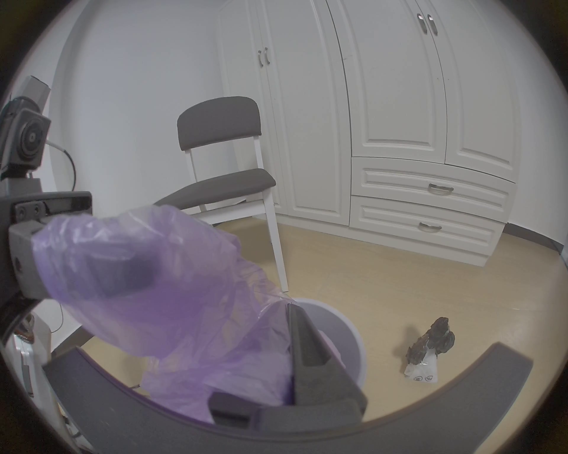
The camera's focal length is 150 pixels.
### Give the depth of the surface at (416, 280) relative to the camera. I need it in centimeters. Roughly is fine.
50 cm

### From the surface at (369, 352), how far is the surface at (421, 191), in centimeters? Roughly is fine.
63 cm

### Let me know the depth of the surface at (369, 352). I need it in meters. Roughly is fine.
0.33 m

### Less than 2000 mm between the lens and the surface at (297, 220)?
yep

